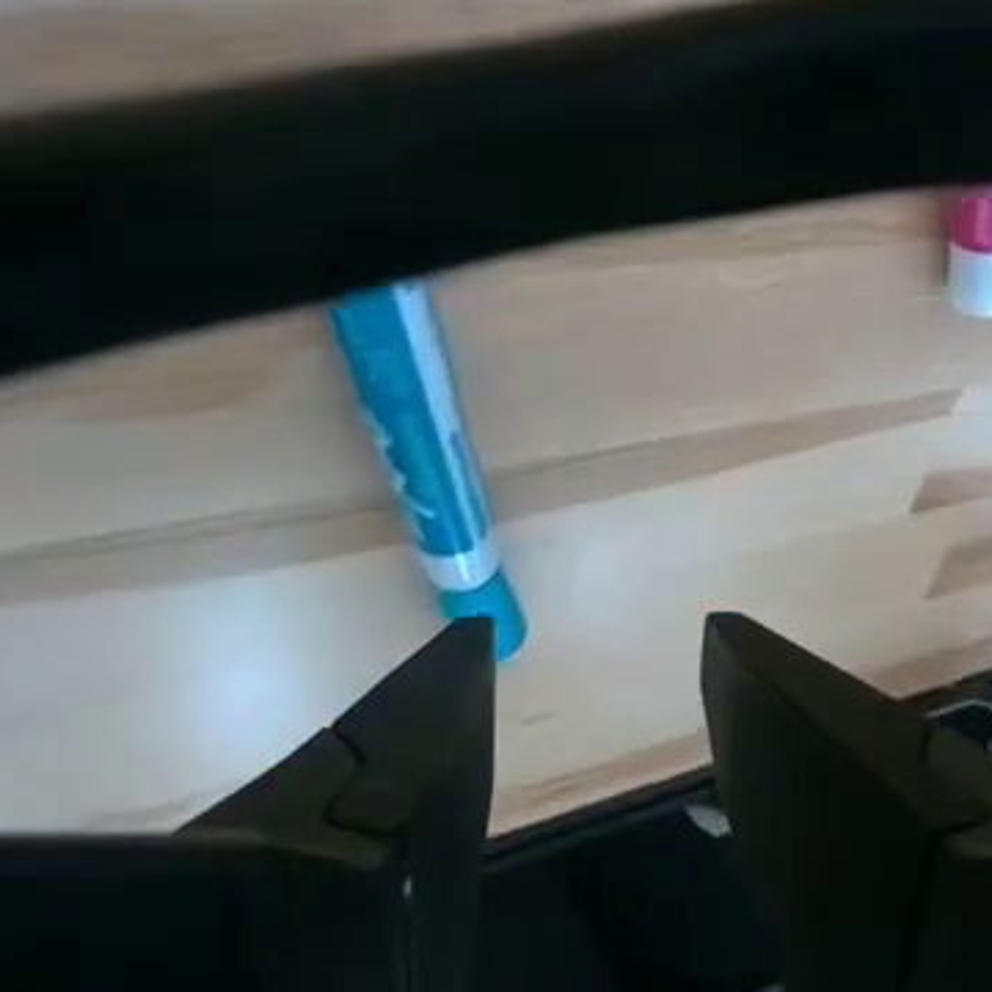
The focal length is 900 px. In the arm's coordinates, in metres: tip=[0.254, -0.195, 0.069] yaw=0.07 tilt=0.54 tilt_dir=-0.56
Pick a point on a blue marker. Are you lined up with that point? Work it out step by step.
Blue marker: at (425, 472)
Spot straight below the gripper: (420, 406)
Error right in the picture ≈ 0.001 m
Error up in the picture ≈ -0.015 m
Picture right, in the arm's axes = (cos(yaw), sin(yaw)) = (cos(0.07), sin(0.07)) = (0.998, 0.070)
Picture up, in the arm's axes = (-sin(yaw), cos(yaw)) = (-0.070, 0.998)
Move = error right × picture right + error up × picture up = 0.001 × (0.998, 0.070) + (-0.015) × (-0.070, 0.998) = (0.002, -0.015) m
Goal = tip + move = (0.254, -0.195) + (0.002, -0.015) = (0.256, -0.210) m
Distance to move = √(0.002² + (-0.015)²) = 0.015 m
Lined up (within 0.02 m)? 0.015 < 0.02, so yes
